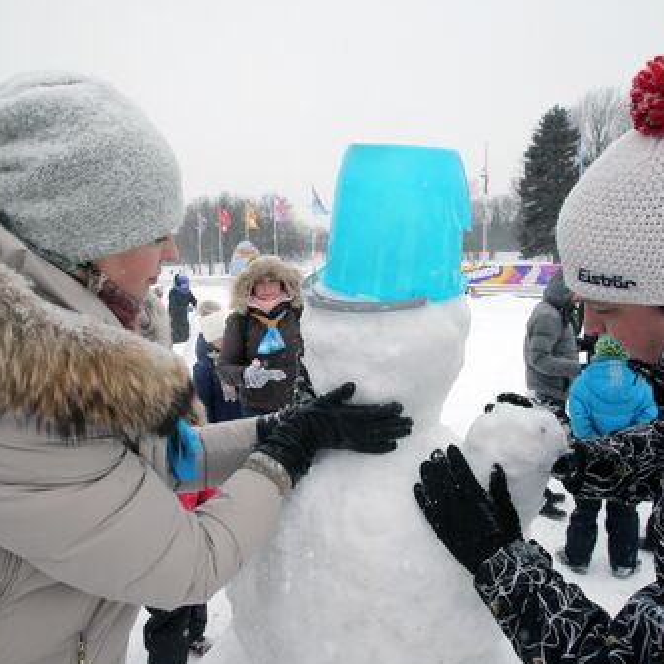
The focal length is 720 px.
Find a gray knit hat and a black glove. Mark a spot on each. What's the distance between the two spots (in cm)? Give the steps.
Gray knit hat: at (74, 166), depth ≈ 82.1 cm
Black glove: at (331, 430), depth ≈ 99.9 cm
Gap across the image ≈ 43.2 cm
Depth gap = 99.9 − 82.1 = 17.8 cm
Distance = √(gap across the image² + depth gap²) = √(43.2² + 17.8²) = 46.7 cm
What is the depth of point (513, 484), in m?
1.027
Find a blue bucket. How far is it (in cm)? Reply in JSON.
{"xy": [398, 225], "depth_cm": 99.0}
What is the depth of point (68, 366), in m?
0.771
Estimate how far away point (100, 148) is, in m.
0.828
